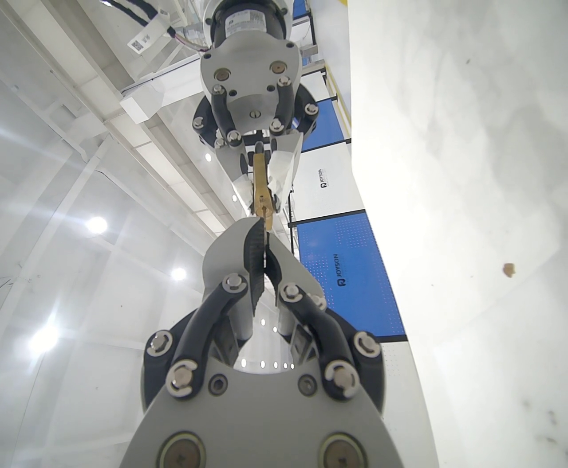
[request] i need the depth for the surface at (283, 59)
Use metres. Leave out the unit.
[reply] 0.156
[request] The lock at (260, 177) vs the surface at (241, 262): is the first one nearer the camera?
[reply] no
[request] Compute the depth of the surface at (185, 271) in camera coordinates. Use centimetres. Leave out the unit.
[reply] 459.4
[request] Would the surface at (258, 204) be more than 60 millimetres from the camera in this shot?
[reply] yes
